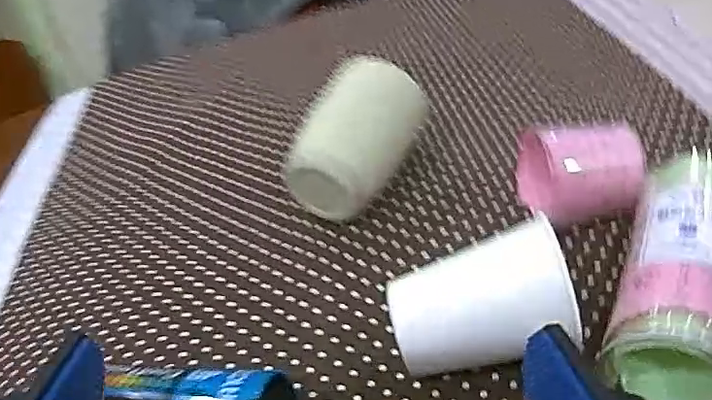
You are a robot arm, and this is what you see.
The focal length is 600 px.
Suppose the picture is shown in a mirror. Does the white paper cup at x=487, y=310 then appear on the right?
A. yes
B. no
B
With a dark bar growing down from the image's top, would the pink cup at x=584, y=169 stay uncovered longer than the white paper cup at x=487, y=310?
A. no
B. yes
A
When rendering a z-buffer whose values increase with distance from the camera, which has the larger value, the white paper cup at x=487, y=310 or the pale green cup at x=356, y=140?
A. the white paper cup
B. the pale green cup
B
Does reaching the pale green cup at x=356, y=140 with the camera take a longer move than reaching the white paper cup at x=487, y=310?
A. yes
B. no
A
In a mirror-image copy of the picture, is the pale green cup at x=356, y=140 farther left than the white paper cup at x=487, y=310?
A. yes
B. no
B
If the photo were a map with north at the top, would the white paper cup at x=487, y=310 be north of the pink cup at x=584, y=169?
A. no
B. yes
A
